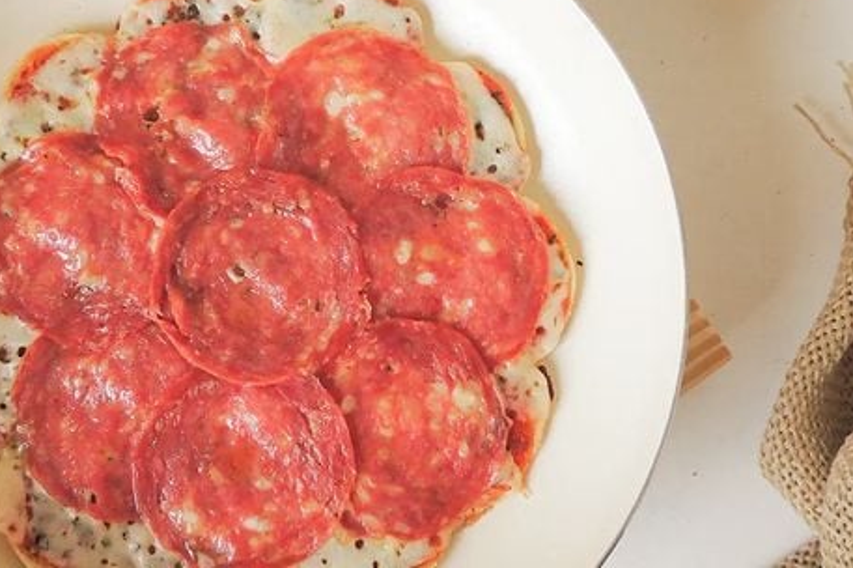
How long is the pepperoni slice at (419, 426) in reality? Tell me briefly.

Best guess, 0.058 metres.

